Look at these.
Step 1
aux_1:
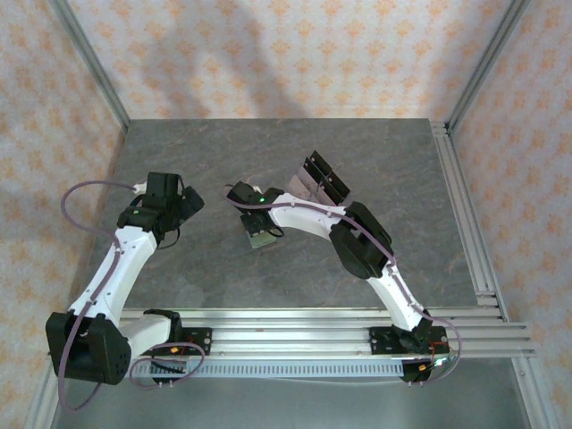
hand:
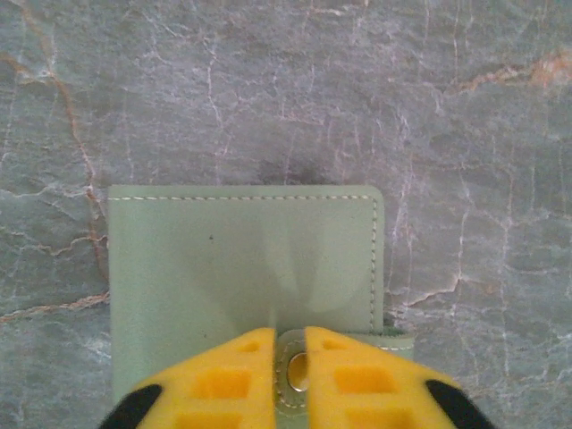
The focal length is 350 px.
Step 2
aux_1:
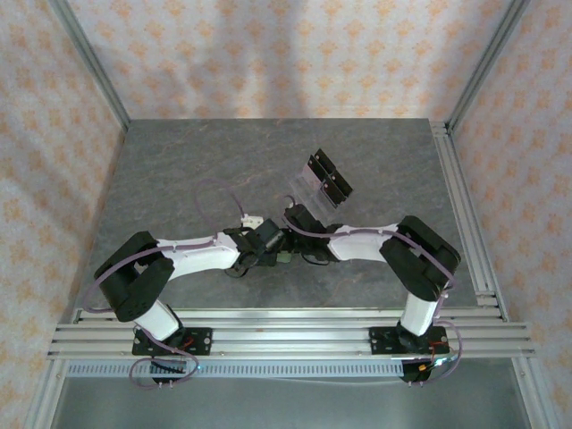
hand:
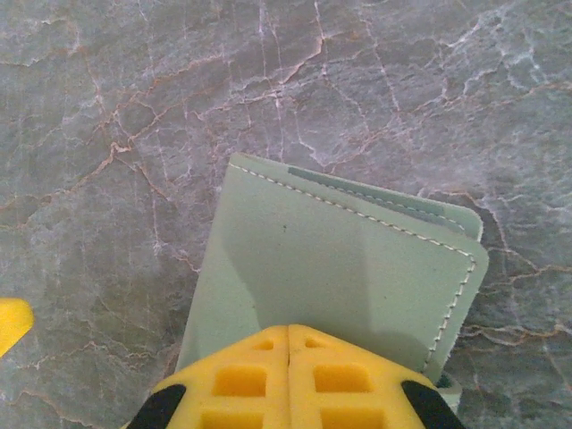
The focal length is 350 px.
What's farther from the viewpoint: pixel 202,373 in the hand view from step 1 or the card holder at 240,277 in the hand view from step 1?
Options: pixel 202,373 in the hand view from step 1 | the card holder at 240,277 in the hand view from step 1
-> the card holder at 240,277 in the hand view from step 1
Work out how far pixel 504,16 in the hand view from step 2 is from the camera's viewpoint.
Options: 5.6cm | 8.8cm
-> 8.8cm
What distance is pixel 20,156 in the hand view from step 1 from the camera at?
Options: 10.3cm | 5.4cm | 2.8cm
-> 10.3cm
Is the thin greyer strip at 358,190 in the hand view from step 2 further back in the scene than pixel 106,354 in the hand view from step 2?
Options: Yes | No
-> No
